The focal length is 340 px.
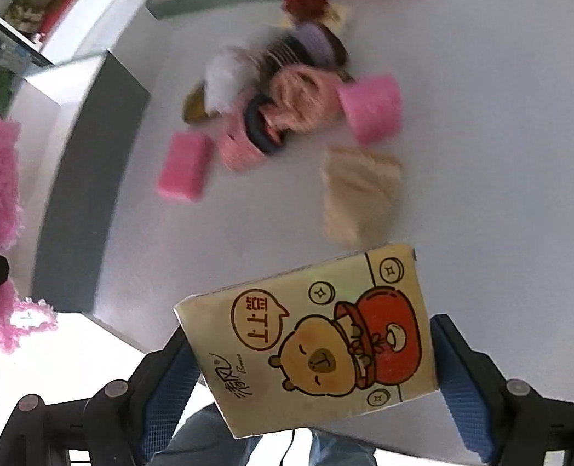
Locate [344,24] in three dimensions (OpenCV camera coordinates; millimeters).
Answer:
(59, -234, 322)

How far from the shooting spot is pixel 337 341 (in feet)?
0.30

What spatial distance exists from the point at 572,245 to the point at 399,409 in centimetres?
22.8

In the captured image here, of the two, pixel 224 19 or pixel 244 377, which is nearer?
pixel 244 377

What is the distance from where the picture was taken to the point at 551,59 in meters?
0.28

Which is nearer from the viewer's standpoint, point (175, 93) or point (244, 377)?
point (244, 377)

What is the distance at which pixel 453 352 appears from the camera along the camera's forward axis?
0.08 meters

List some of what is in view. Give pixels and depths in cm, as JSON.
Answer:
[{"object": "pink block", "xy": [372, 108], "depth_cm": 25.0}, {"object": "beige cloth", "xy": [363, 193], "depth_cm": 27.2}, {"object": "cartoon bear", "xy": [314, 340], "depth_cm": 9.4}, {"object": "pink sponge", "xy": [185, 165], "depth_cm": 33.4}]

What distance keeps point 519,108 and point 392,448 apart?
364mm

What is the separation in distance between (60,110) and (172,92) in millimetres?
205

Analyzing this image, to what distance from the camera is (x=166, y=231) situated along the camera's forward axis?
0.34 m

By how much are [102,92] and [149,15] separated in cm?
24.3

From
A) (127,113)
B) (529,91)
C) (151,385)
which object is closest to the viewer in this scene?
(151,385)

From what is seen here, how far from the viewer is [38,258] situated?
26.7 centimetres

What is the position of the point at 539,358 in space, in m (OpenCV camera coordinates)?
(0.225, 0.116, 0.226)

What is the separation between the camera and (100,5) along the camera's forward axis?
1314 millimetres

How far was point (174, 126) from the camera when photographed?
0.37 m

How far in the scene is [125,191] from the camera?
364mm
